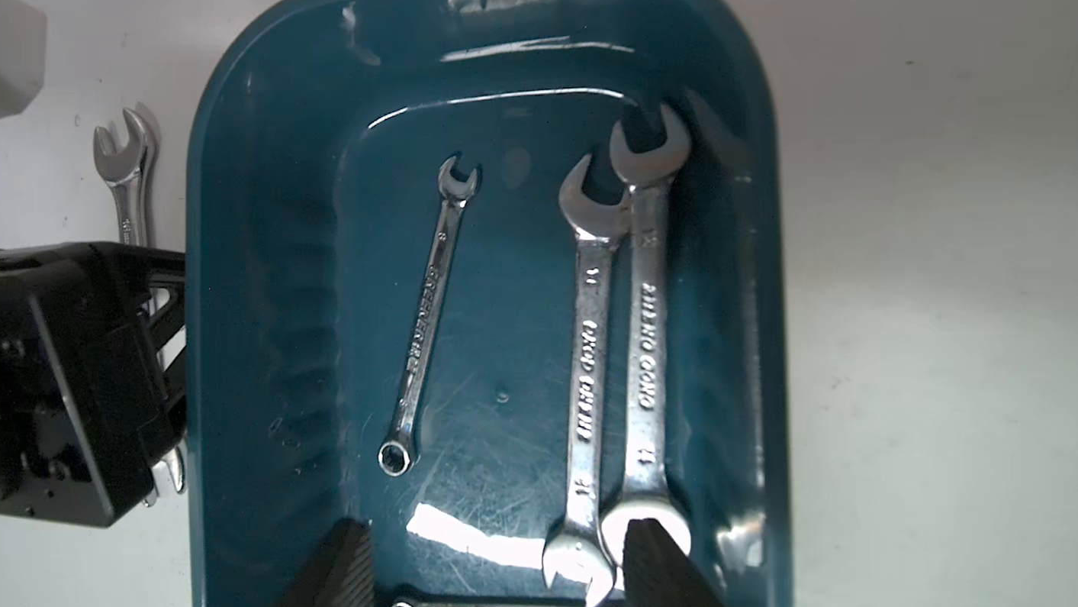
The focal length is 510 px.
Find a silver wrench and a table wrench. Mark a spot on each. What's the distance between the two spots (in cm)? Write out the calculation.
Silver wrench: at (395, 453), depth ≈ 20.7 cm
Table wrench: at (645, 170), depth ≈ 17.6 cm
Gap across the image ≈ 13.7 cm
Depth gap = 20.7 - 17.6 = 3.1 cm
Total distance = √(gap across the image² + depth gap²) = √(13.7² + 3.1²) = 14.0 cm
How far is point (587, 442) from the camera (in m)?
0.185
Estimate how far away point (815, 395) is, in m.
0.168
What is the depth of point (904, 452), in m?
0.161
